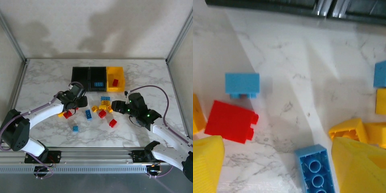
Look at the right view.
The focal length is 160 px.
The distance between the camera and the long blue brick near (315, 168) comes out to 16.8 cm.
The distance between the camera and the point at (243, 149) comes out to 17.1 cm.
The distance between the camera and the point at (204, 179) comes out to 7.0 cm.
The distance between the camera and the point at (212, 50) comes out to 16.6 cm.
